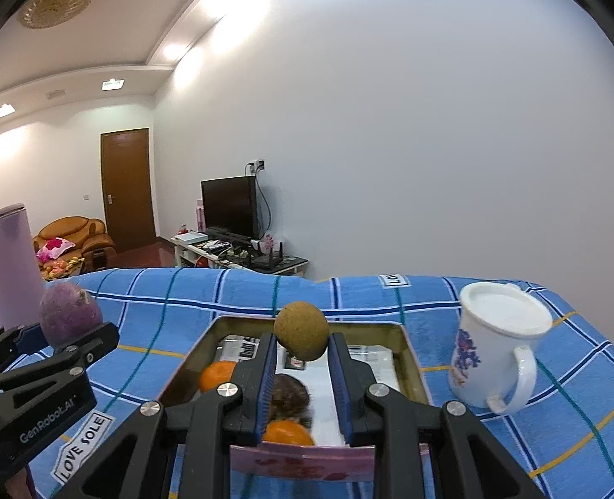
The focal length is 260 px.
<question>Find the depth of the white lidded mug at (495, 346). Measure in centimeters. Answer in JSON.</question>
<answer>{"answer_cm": 15.4}</answer>
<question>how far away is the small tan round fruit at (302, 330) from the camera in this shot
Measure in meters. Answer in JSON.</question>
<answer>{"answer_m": 0.112}</answer>
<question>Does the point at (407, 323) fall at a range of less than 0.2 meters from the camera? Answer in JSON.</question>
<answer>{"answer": false}</answer>
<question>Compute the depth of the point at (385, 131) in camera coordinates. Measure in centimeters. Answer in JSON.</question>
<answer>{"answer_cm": 113.4}</answer>
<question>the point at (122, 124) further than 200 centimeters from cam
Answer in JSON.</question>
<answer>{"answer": true}</answer>
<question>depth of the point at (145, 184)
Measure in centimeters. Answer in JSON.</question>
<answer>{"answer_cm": 371.9}</answer>
